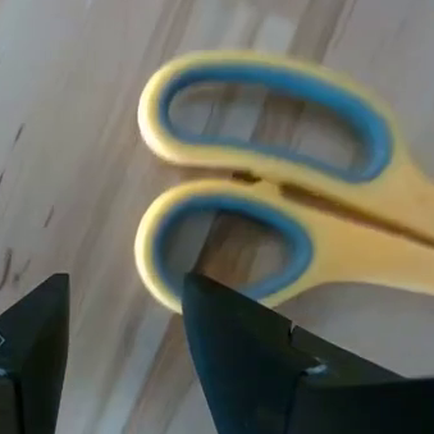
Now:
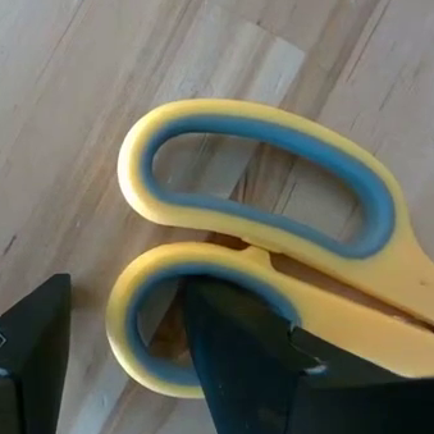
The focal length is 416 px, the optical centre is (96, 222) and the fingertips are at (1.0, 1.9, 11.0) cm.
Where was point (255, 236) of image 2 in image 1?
[264, 168]
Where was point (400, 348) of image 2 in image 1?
[407, 266]
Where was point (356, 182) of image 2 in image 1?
[353, 115]
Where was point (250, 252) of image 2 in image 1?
[260, 184]
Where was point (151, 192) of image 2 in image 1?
[168, 133]
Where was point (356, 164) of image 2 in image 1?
[350, 97]
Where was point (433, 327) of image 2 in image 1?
out of view
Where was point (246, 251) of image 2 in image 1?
[257, 183]
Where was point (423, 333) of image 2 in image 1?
[428, 250]
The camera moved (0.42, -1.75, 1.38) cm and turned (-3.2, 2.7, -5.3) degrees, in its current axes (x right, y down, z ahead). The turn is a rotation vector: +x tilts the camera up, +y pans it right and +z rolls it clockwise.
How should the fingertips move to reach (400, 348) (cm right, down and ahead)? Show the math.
Same point in image 1: (407, 266)
Lens distortion: small
Without the rotation = (407, 266) rotated by (3.2, -2.7, 5.3) degrees = (372, 268)
Shift in y = 268 - 348 = -80 px
Pixels from centre = 268 - 222 = 46 px
Depth = (focal length * move down - pixels from centre * move ahead) / shift = (416 * (-1.75) - 46 * 1.38) / (-80) = (-728 - 63.48) / (-80) = -791.48 / (-80) = 9.9 cm
Right of the camera = (x - centre x) * depth / focal length = (400 - 96) * 9.9 / 416 = 7.2 cm
Down from the camera = (y - centre y) * depth / focal length = (348 - 222) * 9.9 / 416 = 3.0 cm
Offset = (right, down, depth) - fingertips = (7.2, 3.0, 9.9) - (1.0, 1.9, 11.0) = (6.2, 1.1, -1.1) cm
Would closing now pinch that exact spot? no
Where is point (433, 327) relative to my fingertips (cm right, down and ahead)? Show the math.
Same point in image 1: out of view, so can't triangulate
Depth by eye: about 10.7 cm
Right of the camera = (x - centre x) * depth / focal length = (433 - 96) * 10.7 / 416 = 8.7 cm
Down from the camera = (y - centre y) * depth / focal length = (327 - 222) * 10.7 / 416 = 2.7 cm
Offset = (right, down, depth) - fingertips = (8.7, 2.7, 10.7) - (1.0, 1.9, 11.0) = (7.7, 0.8, -0.3) cm
Would closing now pinch that exact spot? no
